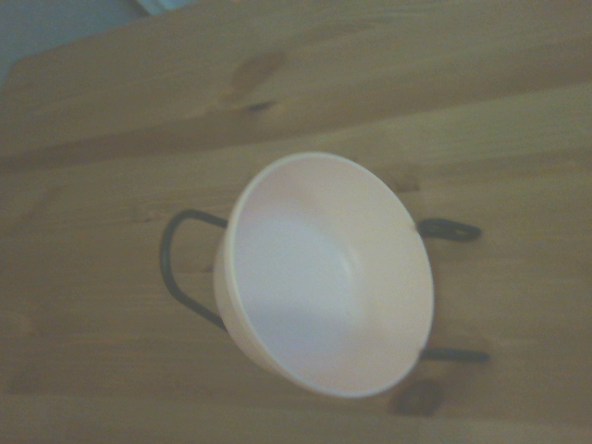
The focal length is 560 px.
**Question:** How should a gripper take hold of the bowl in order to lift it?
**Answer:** The gripper should grasp the bowl gently by its rim and keep it level while lifting.

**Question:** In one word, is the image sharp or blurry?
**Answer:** Blurry

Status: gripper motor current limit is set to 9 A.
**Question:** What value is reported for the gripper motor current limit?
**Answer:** The gripper motor current limit is reported as 9 A.

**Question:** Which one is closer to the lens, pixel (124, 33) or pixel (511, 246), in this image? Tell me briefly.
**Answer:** Comparing how far pixel (124, 33) and pixel (511, 246) are from the camera, the nearer is pixel (511, 246).

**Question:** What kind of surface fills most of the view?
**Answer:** Most of the view is filled by a wooden surface with visible grain and knots.

